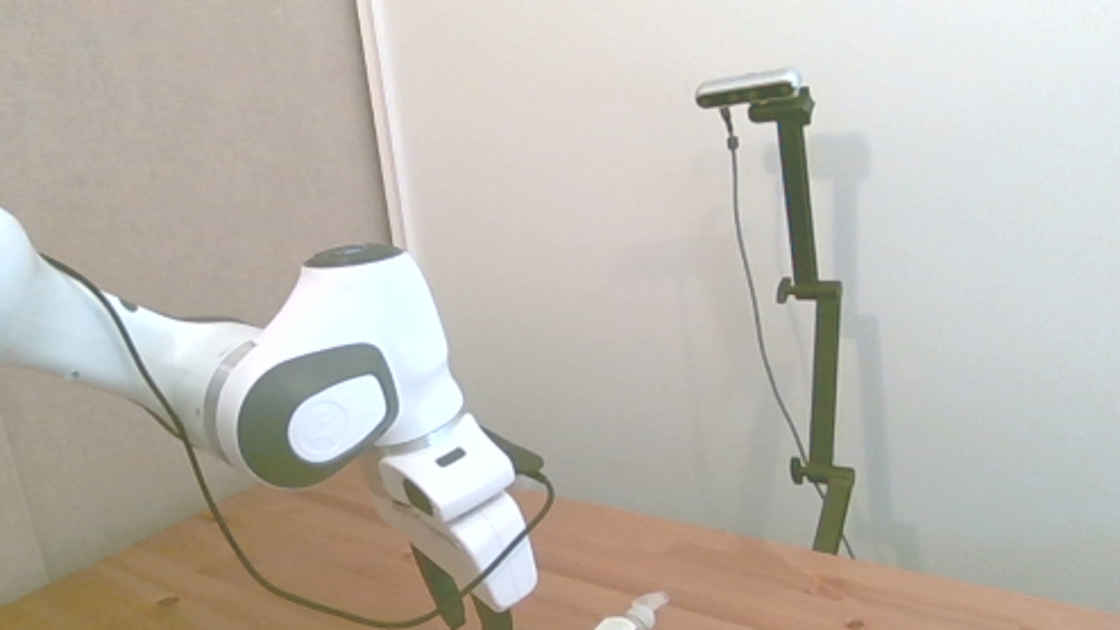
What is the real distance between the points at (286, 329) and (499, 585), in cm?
22.2
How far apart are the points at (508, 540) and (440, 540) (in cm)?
7.0
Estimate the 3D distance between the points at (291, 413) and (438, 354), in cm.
12.2
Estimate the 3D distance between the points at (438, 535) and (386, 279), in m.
0.198
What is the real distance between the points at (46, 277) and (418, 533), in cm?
32.6
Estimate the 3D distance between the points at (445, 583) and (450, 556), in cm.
10.1
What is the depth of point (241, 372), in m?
0.549
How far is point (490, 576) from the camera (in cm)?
60.1
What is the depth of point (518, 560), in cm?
61.0
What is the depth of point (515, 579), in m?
0.611
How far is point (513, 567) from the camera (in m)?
0.609
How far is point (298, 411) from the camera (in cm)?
53.9
